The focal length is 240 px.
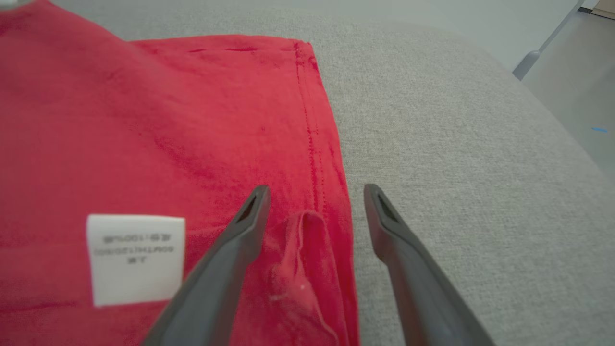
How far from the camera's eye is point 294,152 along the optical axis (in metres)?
0.129

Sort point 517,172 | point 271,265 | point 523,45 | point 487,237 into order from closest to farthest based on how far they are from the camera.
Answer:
point 271,265 < point 487,237 < point 517,172 < point 523,45

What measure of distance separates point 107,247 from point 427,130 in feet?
0.598

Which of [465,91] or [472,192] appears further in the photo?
[465,91]

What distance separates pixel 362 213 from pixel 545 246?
0.108 meters

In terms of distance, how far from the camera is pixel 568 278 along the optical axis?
11.9 cm

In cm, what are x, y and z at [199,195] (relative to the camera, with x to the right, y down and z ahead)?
(-5.0, 1.1, 11.0)

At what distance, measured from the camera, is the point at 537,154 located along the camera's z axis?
0.176m

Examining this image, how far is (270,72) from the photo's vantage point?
0.552 ft

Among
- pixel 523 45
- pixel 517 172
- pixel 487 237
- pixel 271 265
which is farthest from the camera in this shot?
pixel 523 45

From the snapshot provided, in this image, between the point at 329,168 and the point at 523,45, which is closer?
the point at 329,168

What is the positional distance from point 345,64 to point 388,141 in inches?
3.52

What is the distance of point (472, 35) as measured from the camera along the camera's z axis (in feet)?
2.007

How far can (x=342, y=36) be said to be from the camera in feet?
0.784

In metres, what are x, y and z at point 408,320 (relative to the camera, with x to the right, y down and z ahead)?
(0.027, 0.040, 0.063)

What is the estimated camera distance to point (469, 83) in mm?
220

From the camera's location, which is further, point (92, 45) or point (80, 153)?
point (92, 45)

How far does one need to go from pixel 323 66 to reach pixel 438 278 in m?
0.177

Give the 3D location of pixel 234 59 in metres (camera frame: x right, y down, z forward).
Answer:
(-0.052, -0.079, 0.168)

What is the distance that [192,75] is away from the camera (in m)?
0.154

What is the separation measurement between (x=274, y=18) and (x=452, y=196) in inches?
9.26

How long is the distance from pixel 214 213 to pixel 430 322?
0.090 meters

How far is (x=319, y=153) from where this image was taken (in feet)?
0.426
